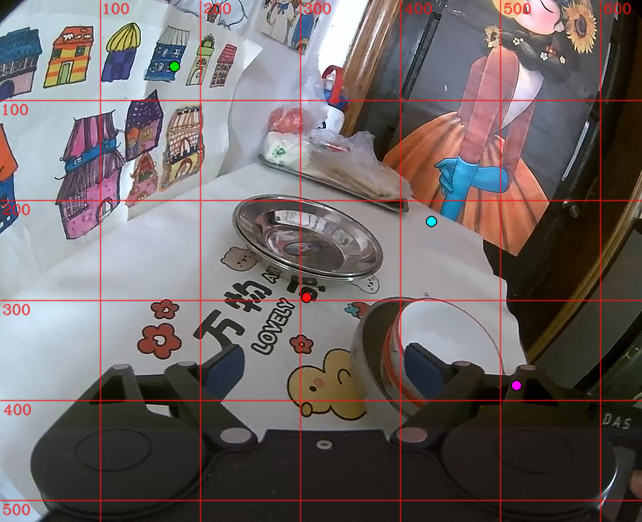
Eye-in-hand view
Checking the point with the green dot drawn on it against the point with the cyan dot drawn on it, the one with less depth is the point with the green dot drawn on it.
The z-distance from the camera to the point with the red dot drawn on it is 28.1 centimeters.
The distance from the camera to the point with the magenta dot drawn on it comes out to 7.2 centimeters.
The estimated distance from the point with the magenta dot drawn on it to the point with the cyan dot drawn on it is 57.3 centimeters.
